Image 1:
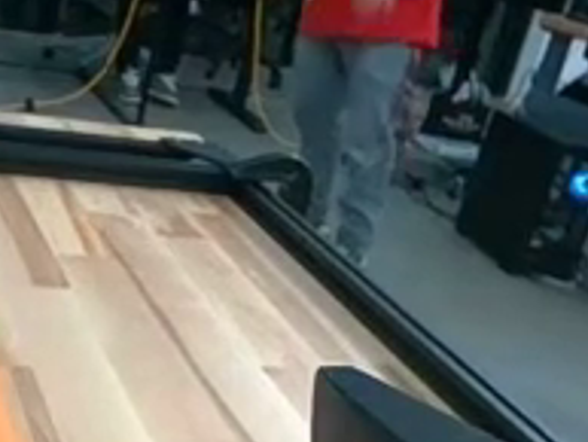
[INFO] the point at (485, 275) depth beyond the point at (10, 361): 3.20 meters
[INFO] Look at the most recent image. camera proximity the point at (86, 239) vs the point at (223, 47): the point at (86, 239)
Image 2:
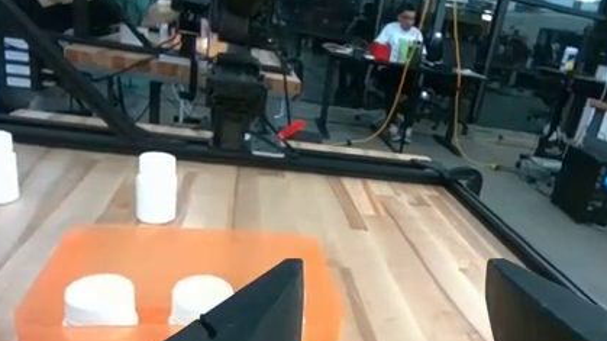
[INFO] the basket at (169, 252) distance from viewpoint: 0.38 meters
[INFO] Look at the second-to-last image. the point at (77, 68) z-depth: 4.13 meters
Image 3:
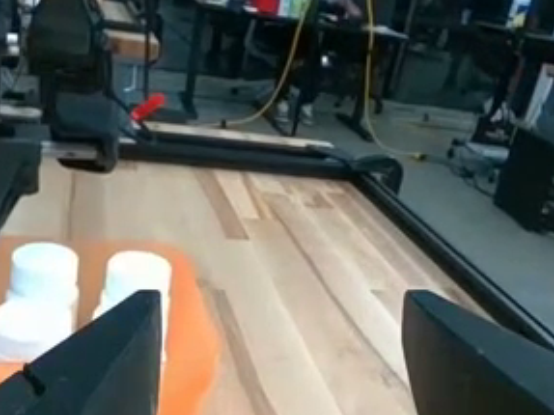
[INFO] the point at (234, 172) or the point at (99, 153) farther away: the point at (234, 172)
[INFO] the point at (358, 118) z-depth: 4.70 meters
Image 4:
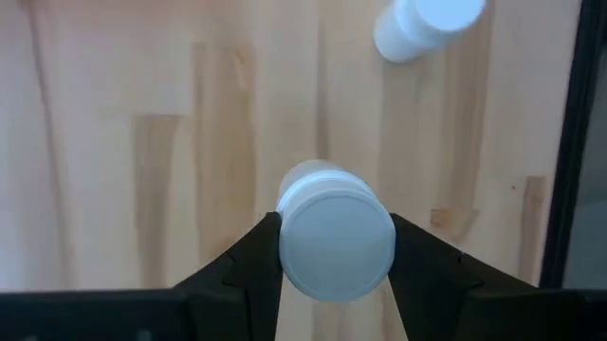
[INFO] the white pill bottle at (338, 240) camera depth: 0.09 meters
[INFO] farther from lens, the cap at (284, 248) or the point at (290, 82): the point at (290, 82)
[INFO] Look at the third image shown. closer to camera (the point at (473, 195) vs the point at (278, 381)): the point at (278, 381)
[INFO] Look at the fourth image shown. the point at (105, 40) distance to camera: 0.20 meters
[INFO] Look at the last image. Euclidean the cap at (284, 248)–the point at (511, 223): 0.23 meters
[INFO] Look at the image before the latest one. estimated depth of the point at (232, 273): 0.52 meters
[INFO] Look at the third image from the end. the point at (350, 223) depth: 0.61 meters
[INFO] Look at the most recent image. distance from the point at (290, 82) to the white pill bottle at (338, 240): 0.15 meters
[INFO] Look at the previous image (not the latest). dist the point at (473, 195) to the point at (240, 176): 3.50 meters
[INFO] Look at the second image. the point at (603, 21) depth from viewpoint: 3.55 meters
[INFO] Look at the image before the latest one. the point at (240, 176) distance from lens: 0.76 meters
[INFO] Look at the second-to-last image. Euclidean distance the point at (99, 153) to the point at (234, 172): 0.42 meters
